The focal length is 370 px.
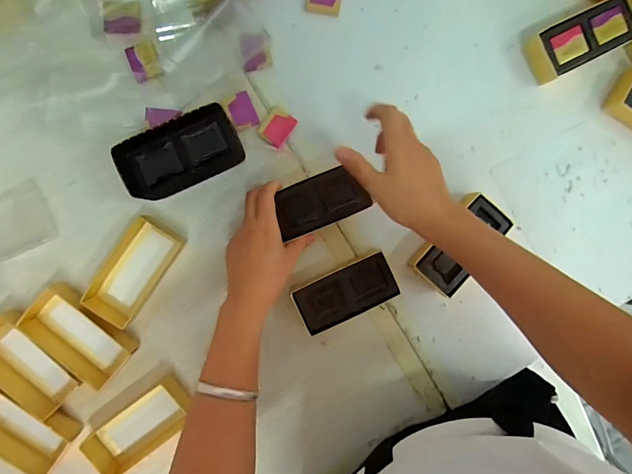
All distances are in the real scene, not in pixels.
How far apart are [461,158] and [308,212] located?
204 mm

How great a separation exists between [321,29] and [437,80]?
14.9 centimetres

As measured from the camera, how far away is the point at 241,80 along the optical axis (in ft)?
1.366

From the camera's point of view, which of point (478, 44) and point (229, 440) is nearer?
point (229, 440)

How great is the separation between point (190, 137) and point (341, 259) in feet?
0.715

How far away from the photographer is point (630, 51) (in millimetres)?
443

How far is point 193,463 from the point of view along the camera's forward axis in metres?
0.279

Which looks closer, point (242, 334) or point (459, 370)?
point (242, 334)

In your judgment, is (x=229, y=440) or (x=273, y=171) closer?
(x=229, y=440)

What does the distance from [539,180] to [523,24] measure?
0.613 ft

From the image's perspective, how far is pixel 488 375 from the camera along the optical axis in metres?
0.459

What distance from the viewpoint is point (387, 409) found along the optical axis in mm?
465

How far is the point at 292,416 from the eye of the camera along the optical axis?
457 millimetres

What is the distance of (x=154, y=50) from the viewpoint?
0.404m

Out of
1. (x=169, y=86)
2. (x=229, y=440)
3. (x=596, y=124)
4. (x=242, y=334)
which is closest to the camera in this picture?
(x=229, y=440)

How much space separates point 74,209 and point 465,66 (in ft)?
1.590

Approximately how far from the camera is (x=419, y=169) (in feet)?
1.065

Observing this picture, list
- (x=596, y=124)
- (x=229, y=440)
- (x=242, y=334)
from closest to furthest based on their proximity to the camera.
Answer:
(x=229, y=440)
(x=242, y=334)
(x=596, y=124)

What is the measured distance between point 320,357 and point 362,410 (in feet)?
0.285

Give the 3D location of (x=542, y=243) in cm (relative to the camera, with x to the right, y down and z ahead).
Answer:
(28.2, 0.8, 46.7)

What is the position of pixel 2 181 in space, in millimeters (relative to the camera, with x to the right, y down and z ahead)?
(-341, -61, 391)

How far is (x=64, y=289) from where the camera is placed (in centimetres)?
40.6

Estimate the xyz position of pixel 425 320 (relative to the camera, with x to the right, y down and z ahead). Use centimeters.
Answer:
(13.4, 10.2, 45.9)
